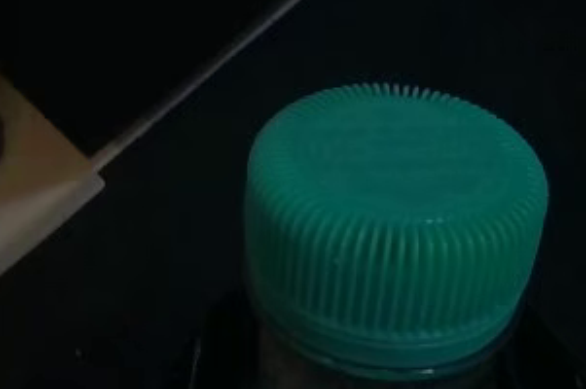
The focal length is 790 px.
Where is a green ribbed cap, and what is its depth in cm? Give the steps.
Pixel: (396, 199)
Edge pixels: (246, 230), (540, 230)
Apparent size = 540 − 246 = 294 px
Physical size ≈ 2.7 cm
Distance from the camera = focal length × physical size ÷ apparent size = 790 × 2.7 ÷ 294 = 7.3 cm
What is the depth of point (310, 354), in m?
0.072
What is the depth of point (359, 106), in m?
0.080
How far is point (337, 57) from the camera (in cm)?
72.0
